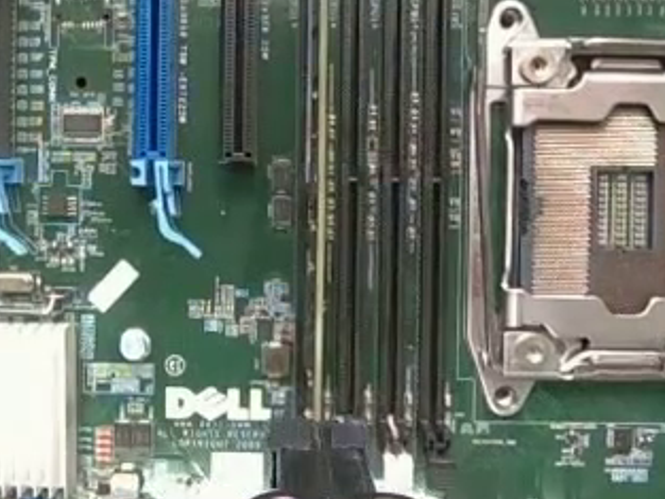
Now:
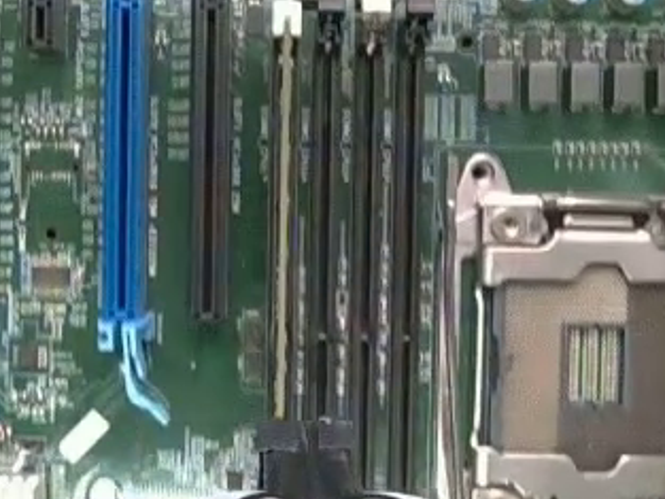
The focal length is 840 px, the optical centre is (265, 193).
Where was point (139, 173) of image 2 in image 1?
[170, 16]
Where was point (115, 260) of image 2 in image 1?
[147, 100]
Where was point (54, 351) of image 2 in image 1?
[84, 200]
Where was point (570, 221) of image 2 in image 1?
[598, 65]
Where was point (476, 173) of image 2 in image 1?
[504, 20]
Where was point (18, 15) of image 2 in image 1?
out of view
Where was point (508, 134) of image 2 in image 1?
out of view
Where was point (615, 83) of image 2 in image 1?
out of view
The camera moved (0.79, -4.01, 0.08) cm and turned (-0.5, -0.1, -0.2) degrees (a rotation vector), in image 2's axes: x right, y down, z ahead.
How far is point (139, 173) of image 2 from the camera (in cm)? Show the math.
Same point in image 1: (170, 16)
Lens distortion: small
Without the rotation = (170, 16) rotated by (0.5, 0.1, 0.2) degrees = (172, 8)
Shift in y = 8 - 173 = -165 px
Pixels from centre = 8 - 193 = -185 px
Depth = (focal length * move down - pixels from centre * move ahead) / shift = (840 * (-4.01) - (-185) * 0.08) / (-165) = (-3368.4 - (-14.8)) / (-165) = -3353.6 / (-165) = 20.3 cm
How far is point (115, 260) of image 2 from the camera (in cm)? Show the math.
Same point in image 1: (147, 100)
Lens distortion: small
Without the rotation = (147, 100) rotated by (0.5, 0.1, 0.2) degrees = (149, 92)
Shift in y = 92 - 260 = -168 px
Pixels from centre = 92 - 193 = -101 px
Depth = (focal length * move down - pixels from centre * move ahead) / shift = (840 * (-4.01) - (-101) * 0.08) / (-168) = (-3368.4 - (-8.08)) / (-168) = -3360.32 / (-168) = 20.0 cm
